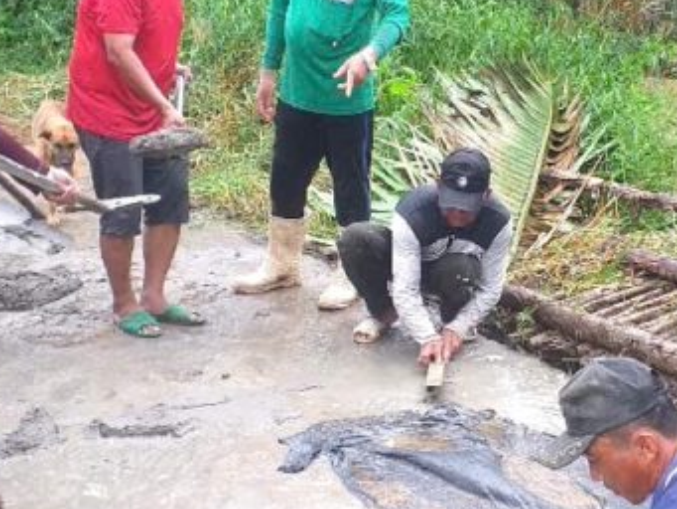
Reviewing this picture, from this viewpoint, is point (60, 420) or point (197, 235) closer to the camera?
point (60, 420)

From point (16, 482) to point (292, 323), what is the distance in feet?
5.39

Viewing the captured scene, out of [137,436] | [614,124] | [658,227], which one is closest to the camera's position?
[137,436]

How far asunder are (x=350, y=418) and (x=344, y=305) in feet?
3.71

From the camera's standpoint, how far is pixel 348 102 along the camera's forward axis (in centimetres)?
505

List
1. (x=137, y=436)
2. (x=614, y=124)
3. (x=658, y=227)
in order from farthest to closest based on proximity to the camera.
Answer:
1. (x=614, y=124)
2. (x=658, y=227)
3. (x=137, y=436)

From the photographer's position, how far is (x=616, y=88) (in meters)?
8.04

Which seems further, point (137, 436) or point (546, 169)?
point (546, 169)

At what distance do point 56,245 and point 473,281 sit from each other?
2.46 metres

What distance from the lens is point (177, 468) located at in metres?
3.93

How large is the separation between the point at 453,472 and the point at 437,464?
72 millimetres

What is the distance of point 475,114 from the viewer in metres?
7.00

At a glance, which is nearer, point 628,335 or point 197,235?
point 628,335

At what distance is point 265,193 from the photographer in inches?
278

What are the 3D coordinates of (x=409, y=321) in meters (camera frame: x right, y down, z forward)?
(0.26, 0.23, 4.59)

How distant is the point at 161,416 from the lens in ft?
14.2

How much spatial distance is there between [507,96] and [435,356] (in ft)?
9.78

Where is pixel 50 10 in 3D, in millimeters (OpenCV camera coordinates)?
(-2342, -1996, 10844)

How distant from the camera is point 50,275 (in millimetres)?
5760

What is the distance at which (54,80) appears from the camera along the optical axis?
32.6ft

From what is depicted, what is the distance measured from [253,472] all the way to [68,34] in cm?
756

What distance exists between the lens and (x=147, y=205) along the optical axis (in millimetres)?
4963

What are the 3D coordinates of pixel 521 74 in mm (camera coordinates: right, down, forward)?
(1055, -1037, 7409)
